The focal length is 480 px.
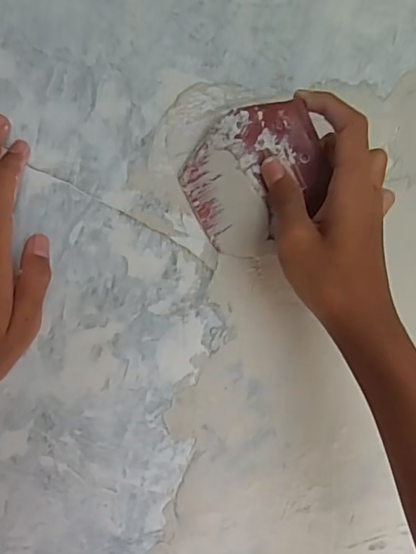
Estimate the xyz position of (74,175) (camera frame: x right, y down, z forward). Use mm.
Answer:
(-86, -66, 318)

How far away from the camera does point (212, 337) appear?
0.36 m

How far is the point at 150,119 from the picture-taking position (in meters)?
0.32

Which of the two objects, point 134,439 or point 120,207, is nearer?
point 120,207

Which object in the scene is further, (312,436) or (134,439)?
(312,436)

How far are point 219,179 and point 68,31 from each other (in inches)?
5.03

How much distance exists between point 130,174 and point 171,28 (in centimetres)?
9.4

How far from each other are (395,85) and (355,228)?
0.14m

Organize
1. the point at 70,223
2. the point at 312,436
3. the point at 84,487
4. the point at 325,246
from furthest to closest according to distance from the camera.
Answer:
the point at 312,436
the point at 84,487
the point at 70,223
the point at 325,246

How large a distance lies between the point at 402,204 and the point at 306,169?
0.339ft

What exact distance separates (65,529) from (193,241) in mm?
239

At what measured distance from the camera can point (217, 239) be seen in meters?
0.35

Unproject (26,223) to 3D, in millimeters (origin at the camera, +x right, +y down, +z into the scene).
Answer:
(-118, -35, 318)

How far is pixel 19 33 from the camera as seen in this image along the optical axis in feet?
0.97

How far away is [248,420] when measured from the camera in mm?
385

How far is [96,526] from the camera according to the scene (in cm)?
36.8

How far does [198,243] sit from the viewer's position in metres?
0.35

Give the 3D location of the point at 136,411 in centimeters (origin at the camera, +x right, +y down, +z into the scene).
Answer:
(-5.4, 10.2, 36.1)

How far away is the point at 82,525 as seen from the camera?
36.3cm

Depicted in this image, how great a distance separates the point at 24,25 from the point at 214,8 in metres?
0.12

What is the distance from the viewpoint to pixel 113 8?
11.98 inches

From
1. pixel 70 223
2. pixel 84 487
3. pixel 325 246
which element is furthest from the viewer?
pixel 84 487

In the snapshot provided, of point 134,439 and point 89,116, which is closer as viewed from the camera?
point 89,116
